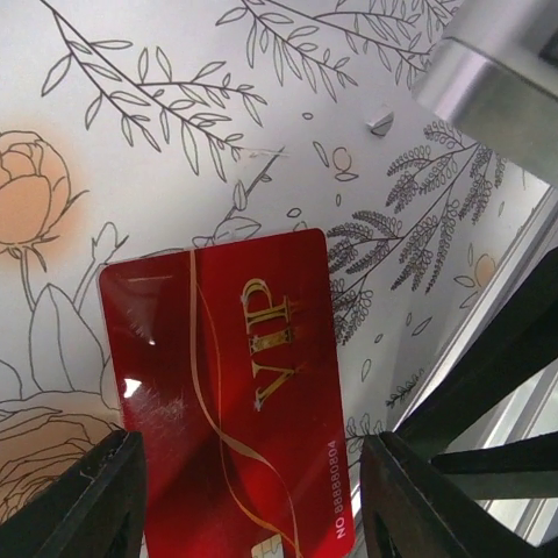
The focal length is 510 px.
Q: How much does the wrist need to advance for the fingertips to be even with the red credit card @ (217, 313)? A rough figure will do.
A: Around 2 centimeters
